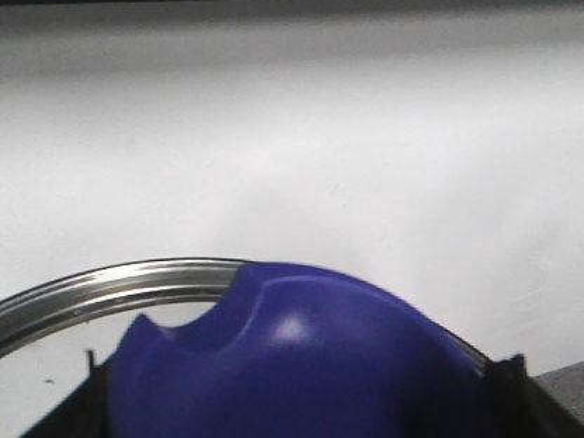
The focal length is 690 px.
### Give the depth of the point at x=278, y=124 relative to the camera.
Maybe 0.322 meters.

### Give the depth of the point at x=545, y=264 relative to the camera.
Maybe 0.456 meters.

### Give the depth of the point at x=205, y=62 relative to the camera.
Maybe 0.294 meters.

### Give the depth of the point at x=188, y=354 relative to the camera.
Maybe 0.114 meters.

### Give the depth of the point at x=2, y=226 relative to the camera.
Maybe 0.290 meters.

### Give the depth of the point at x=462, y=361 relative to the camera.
Maybe 0.118 meters.

